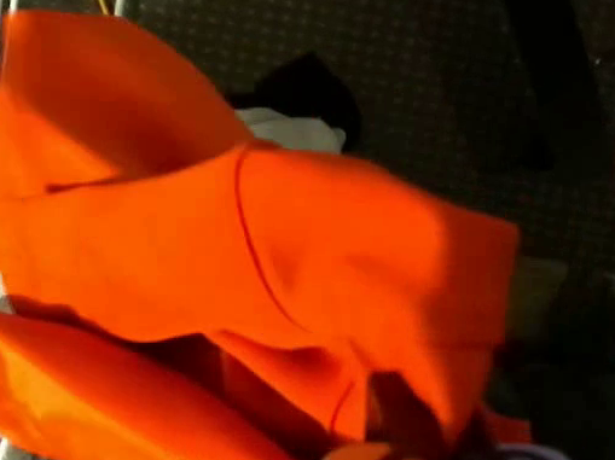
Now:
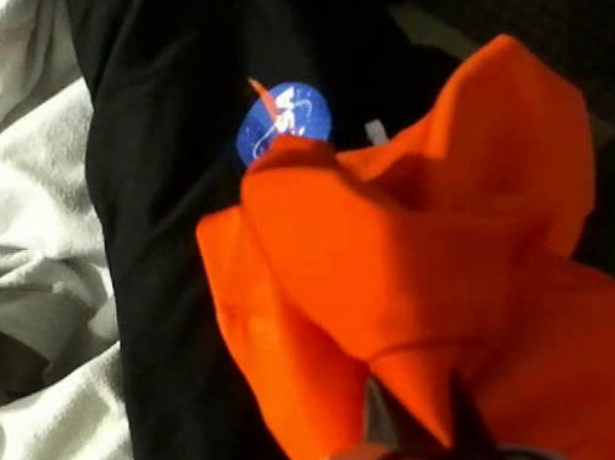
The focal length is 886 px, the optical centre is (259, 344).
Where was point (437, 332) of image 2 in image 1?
moved
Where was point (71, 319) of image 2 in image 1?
out of view
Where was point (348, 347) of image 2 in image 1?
moved
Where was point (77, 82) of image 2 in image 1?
out of view
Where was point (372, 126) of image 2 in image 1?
hidden
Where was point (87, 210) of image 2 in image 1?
out of view
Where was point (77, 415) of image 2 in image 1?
out of view
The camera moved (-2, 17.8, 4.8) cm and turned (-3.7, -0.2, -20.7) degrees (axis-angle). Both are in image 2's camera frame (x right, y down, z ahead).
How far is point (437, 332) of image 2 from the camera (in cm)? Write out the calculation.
In image 1: it moved, so can't triangulate
Estimated depth ≈ 14.7 cm
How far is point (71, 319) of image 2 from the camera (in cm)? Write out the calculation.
In image 1: out of view, so can't triangulate
Estimated depth ≈ 62.0 cm
